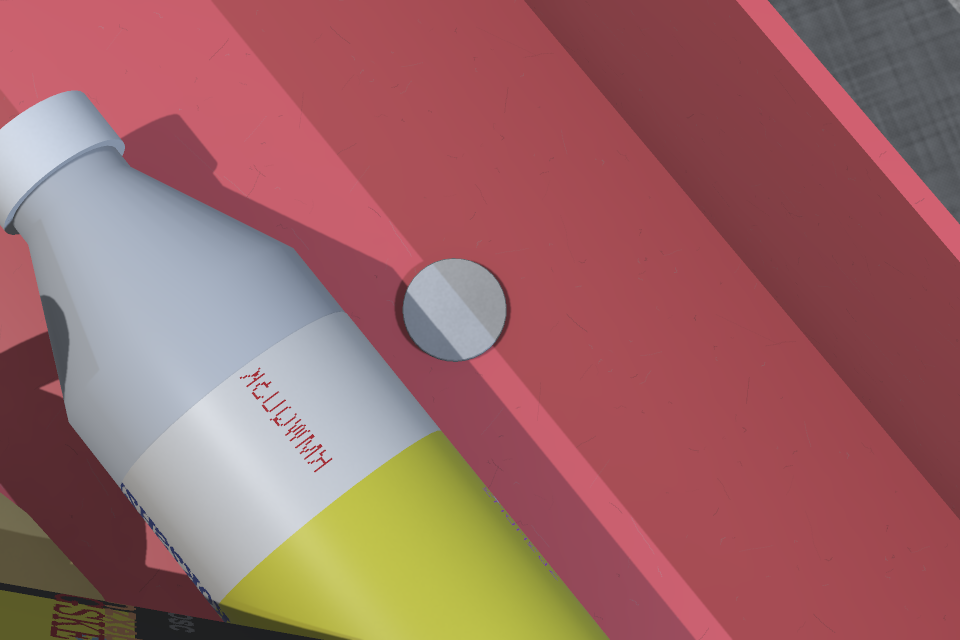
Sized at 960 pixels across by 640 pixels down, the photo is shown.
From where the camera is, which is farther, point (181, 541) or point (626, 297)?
point (626, 297)

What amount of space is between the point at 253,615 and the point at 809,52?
0.487ft

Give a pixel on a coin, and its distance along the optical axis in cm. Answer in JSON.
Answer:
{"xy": [454, 309], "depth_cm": 44.1}

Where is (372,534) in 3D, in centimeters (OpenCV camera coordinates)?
(-2.0, 4.0, 37.9)

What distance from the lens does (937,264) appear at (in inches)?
13.25

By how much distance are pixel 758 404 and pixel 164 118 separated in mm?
144

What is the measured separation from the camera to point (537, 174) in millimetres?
448

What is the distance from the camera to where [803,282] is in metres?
0.41

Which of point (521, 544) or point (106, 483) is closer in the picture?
point (521, 544)

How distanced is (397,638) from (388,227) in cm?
10.5

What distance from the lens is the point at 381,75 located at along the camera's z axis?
45.1 cm

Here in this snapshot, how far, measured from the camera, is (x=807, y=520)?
0.44 meters

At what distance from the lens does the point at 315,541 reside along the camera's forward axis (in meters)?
0.38

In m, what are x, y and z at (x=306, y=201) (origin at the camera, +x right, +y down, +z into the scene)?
(-0.038, -0.026, 0.446)

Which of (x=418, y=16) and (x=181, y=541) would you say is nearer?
(x=181, y=541)

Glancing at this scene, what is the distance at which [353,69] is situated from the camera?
451 millimetres

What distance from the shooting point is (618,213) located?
0.45 meters
